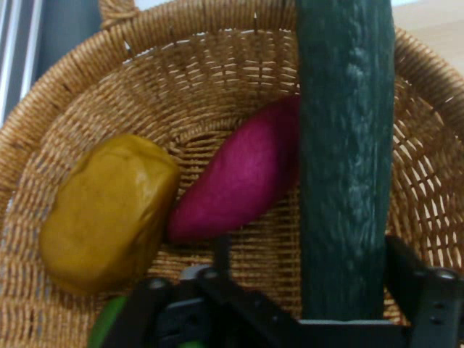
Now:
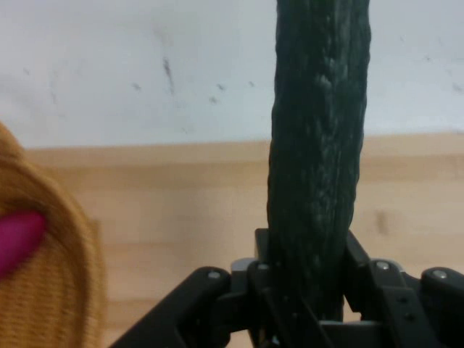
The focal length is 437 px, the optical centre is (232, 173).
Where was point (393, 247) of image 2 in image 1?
out of view
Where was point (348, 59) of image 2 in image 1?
moved
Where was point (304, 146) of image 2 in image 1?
moved
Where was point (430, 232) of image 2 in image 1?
out of view
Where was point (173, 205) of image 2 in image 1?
out of view
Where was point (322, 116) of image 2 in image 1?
moved
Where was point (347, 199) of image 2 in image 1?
moved
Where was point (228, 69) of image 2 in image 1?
out of view
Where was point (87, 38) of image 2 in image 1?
out of view
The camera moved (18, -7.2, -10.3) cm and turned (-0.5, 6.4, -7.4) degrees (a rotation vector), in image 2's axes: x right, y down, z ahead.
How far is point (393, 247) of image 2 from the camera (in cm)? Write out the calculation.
Match in image 1: out of view, so can't triangulate
Depth ≈ 37.1 cm
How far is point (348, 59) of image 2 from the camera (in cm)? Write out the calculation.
Match in image 1: it moved, so can't triangulate
Depth ≈ 13.5 cm
